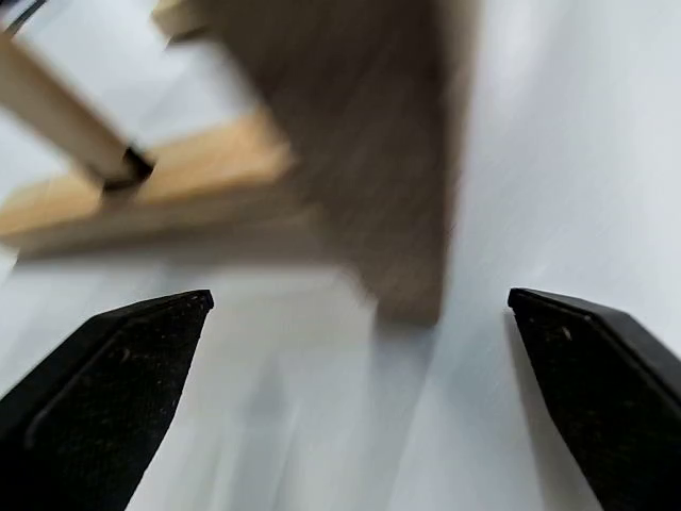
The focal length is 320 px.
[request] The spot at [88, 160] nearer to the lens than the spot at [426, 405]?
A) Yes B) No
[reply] B) No
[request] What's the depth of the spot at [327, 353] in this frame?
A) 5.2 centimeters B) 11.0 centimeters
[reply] B) 11.0 centimeters
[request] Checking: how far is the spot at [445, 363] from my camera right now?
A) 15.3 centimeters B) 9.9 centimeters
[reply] B) 9.9 centimeters
